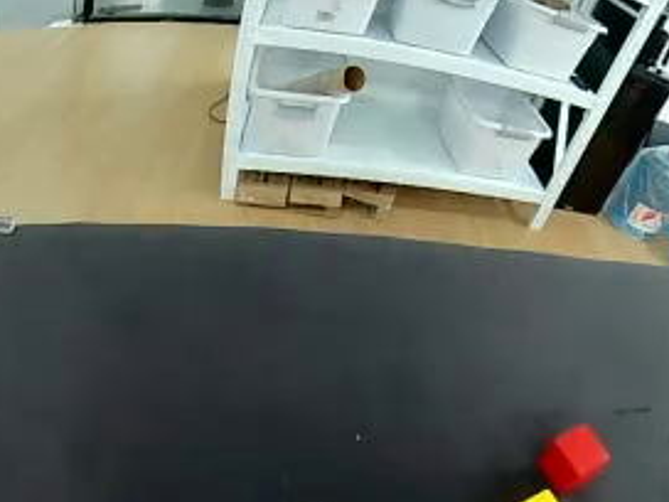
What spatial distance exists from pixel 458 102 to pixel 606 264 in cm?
137.5

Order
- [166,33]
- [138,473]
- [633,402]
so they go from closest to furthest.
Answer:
[138,473], [633,402], [166,33]

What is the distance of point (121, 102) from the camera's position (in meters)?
2.151

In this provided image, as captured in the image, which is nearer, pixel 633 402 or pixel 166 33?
pixel 633 402

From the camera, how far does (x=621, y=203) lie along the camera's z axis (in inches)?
77.42

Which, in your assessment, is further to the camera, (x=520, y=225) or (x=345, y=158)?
(x=520, y=225)

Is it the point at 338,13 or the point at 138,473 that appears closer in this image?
the point at 138,473

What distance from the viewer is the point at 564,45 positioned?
1.384 metres

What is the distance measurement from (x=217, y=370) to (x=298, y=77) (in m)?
1.446

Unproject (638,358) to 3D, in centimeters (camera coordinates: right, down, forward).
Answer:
(26.1, 9.1, 38.7)

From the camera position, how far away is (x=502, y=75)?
1433 millimetres

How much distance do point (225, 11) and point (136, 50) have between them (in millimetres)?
666

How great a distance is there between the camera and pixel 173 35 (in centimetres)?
279.0

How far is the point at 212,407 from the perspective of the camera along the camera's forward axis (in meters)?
0.303

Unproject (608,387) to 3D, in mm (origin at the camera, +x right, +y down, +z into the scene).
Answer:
(214, 107, 357)

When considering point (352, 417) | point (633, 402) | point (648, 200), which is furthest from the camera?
point (648, 200)

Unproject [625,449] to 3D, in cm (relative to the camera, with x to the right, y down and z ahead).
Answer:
(20.7, 14.4, 31.3)

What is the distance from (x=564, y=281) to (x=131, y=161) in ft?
5.717

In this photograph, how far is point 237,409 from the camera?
0.999ft

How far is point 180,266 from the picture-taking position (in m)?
0.388

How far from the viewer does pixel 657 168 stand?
180.7cm

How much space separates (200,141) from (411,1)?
99.9cm

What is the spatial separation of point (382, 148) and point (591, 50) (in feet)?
2.720
